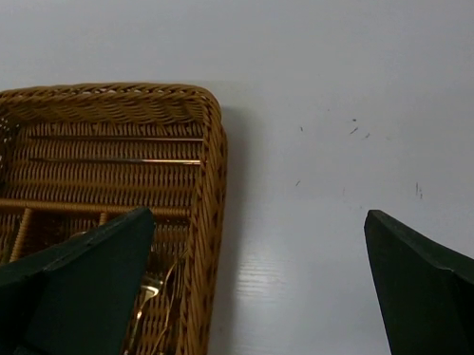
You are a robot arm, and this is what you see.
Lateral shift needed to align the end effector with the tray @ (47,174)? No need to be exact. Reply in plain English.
The lateral move that lines the hand up with the tray @ (47,174) is 26 cm to the left.
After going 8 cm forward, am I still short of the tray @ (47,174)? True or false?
True.
